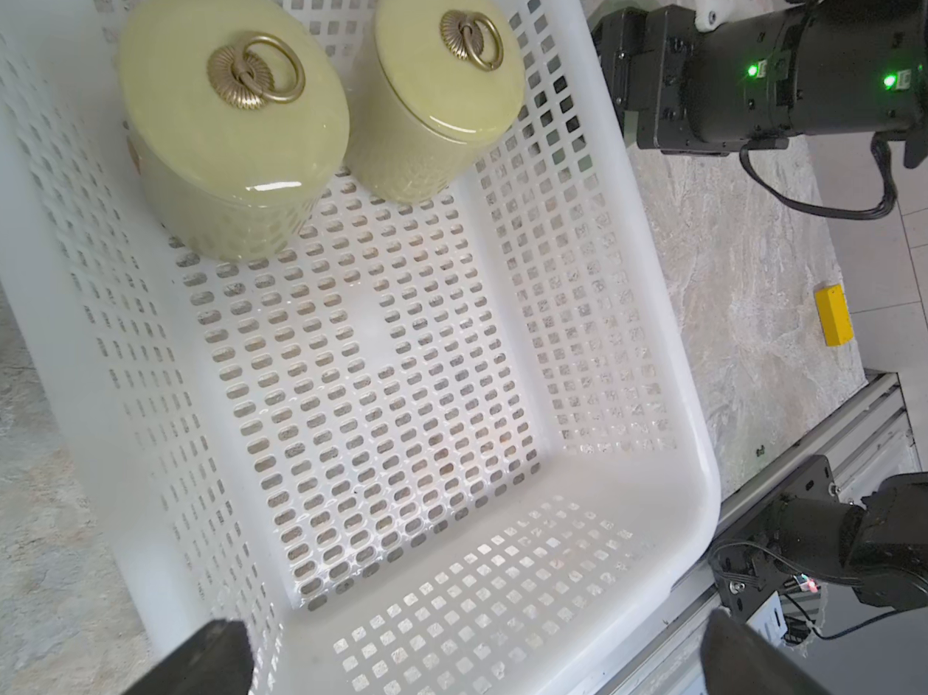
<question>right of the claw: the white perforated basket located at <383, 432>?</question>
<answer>no</answer>
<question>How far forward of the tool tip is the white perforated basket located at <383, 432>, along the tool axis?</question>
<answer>Still 0.180 meters.</answer>
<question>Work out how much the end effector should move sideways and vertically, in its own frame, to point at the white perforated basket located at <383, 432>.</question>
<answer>Move the gripper 0.059 meters left and 0.086 meters down.</answer>
